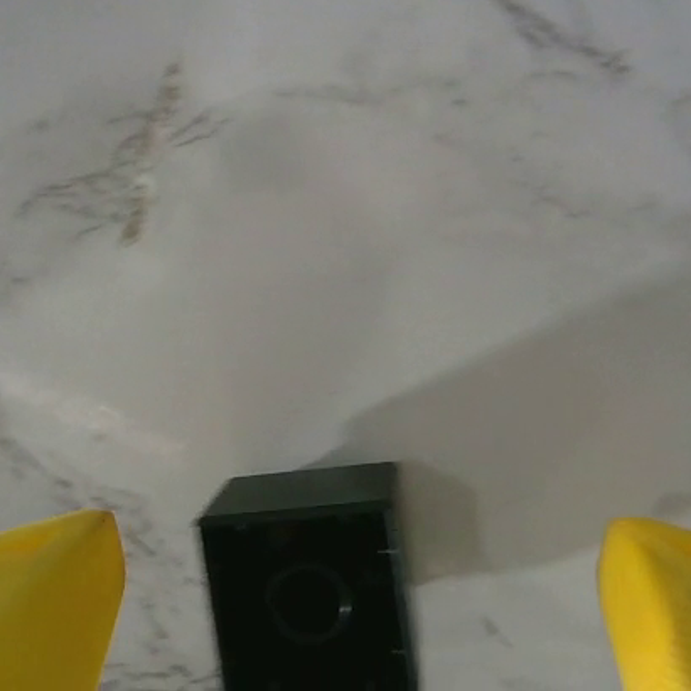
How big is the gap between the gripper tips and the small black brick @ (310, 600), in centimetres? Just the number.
1.8

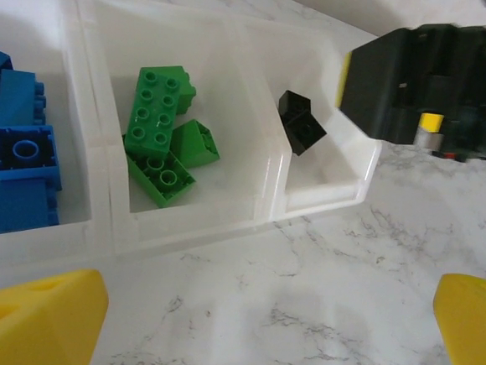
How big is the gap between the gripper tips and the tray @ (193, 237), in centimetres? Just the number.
15.9

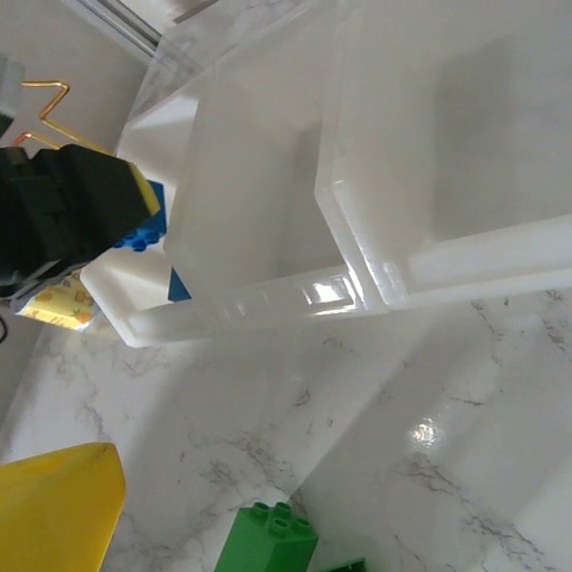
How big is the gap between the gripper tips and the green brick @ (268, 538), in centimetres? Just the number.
15.9

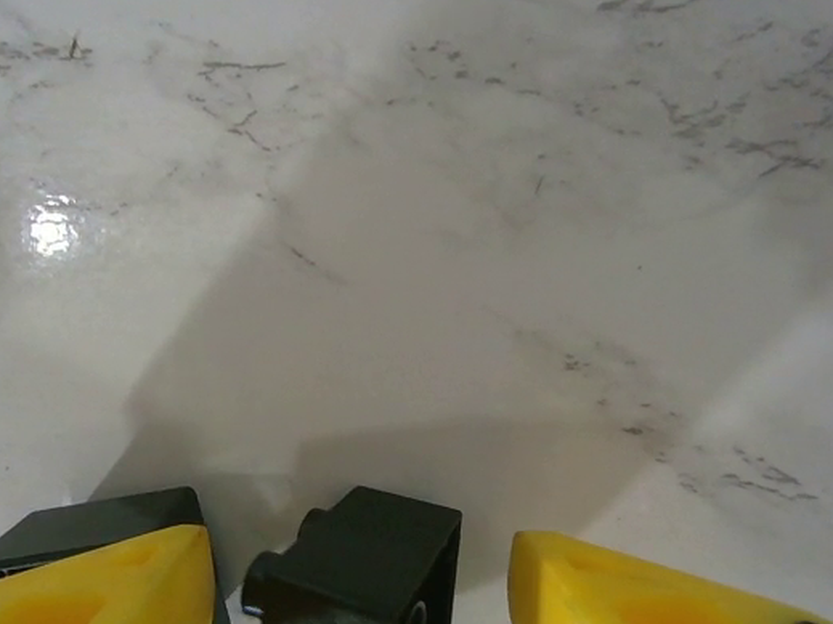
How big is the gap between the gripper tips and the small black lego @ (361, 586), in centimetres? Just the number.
1.6

